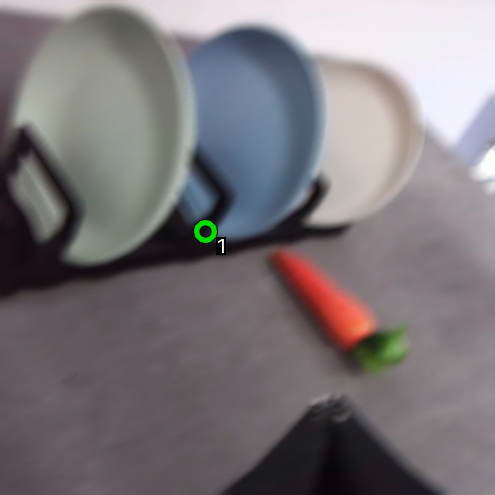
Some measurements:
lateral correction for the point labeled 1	left
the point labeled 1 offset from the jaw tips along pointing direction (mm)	415
